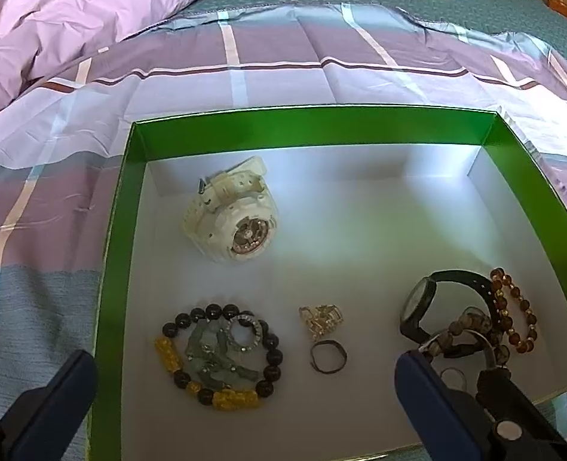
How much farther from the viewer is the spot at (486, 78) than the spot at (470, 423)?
approximately 36.6 centimeters

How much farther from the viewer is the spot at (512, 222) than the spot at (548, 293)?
approximately 4.0 centimeters

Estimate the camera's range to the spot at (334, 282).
approximately 23.6 centimeters

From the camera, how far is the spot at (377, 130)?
approximately 25.4 centimeters

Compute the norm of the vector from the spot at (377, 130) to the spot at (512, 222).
approximately 12.8 centimeters

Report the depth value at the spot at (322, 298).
approximately 22.9 centimeters

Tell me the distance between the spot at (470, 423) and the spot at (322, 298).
approximately 16.0 centimeters

